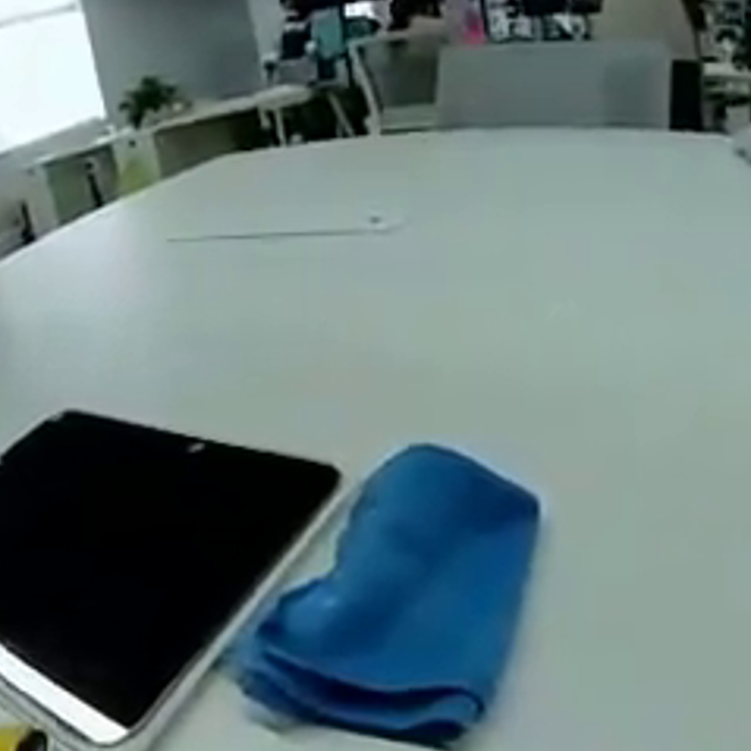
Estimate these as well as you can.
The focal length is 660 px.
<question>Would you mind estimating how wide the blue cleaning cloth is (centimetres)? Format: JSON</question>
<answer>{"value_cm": 6.3}</answer>
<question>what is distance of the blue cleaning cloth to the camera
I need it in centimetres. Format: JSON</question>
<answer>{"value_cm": 19.1}</answer>
